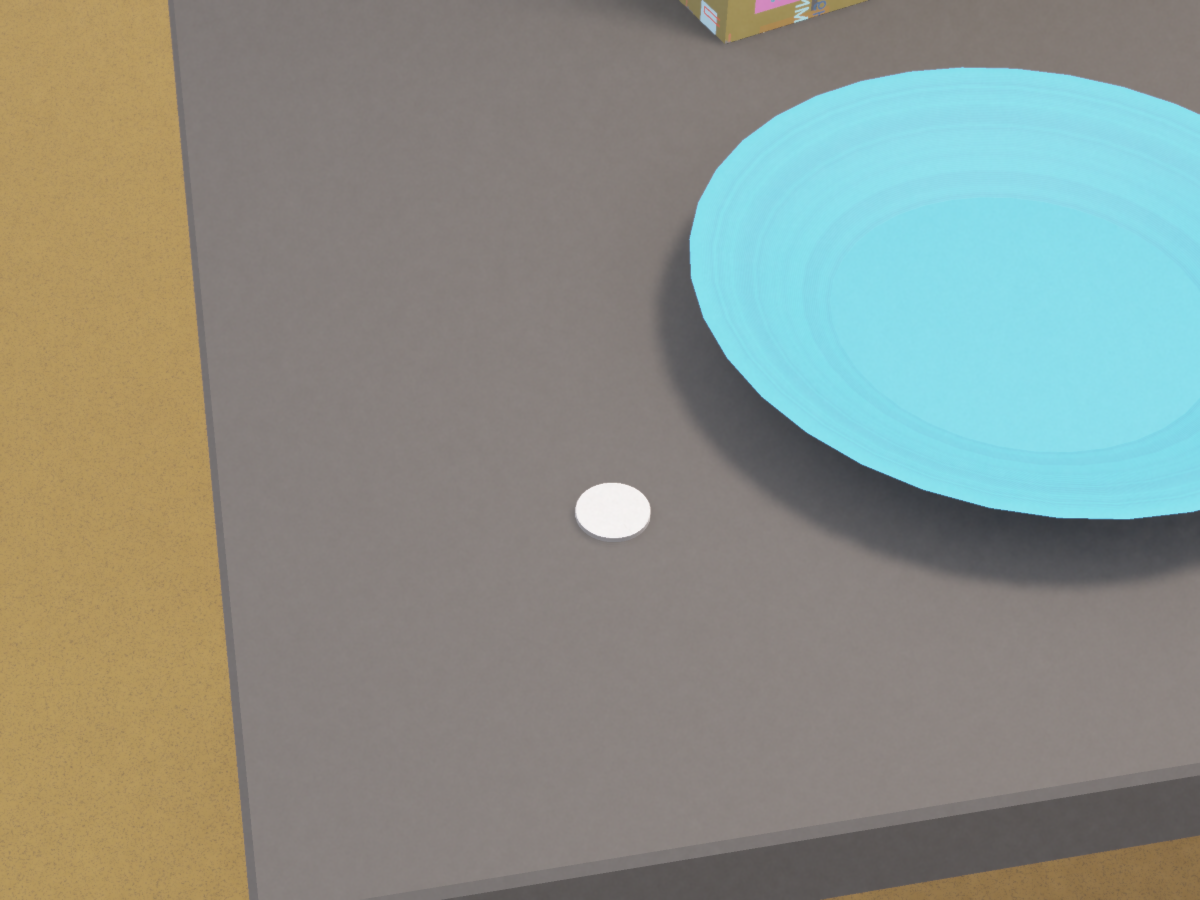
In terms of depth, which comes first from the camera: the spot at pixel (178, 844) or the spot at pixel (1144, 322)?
spot at pixel (1144, 322)
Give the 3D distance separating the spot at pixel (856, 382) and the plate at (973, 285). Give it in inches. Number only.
2.2
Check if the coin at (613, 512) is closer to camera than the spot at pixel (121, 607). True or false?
true
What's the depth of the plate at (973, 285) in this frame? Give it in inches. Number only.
21.8
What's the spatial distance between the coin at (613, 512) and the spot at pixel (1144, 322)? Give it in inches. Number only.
6.5
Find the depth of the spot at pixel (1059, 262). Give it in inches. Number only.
22.1
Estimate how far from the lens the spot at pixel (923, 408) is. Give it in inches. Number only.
20.4
